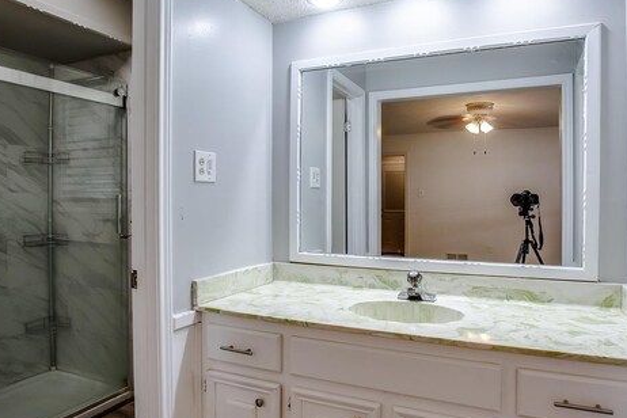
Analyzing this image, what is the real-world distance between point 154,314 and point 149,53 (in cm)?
88

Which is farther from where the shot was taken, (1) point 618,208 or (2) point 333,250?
(2) point 333,250

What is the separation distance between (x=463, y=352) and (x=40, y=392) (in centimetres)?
248

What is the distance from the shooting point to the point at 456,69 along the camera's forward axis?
188cm

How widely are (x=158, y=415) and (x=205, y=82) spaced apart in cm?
123

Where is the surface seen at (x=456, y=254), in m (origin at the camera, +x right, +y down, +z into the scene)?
(0.60, 0.19, 1.89)

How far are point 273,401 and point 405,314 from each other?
0.61m

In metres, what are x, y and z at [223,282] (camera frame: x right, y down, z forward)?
(-0.36, 0.30, 1.78)

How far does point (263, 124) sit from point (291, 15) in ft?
1.68

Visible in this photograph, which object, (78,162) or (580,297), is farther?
(78,162)

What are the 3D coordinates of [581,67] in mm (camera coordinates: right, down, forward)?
(993, -523, 1690)

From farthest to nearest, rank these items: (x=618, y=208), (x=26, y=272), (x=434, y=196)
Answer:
1. (x=26, y=272)
2. (x=434, y=196)
3. (x=618, y=208)

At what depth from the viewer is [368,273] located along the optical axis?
78.6 inches

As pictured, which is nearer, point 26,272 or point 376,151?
point 376,151

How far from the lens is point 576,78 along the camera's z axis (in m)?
1.71

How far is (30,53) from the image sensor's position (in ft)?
9.19

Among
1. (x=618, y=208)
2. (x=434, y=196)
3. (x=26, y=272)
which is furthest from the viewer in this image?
(x=26, y=272)

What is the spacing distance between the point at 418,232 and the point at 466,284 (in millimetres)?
291

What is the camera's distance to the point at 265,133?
2135mm

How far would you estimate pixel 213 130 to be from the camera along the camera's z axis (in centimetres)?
177

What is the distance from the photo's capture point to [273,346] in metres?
1.52

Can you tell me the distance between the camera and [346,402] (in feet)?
4.64

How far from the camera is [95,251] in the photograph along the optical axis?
2814mm
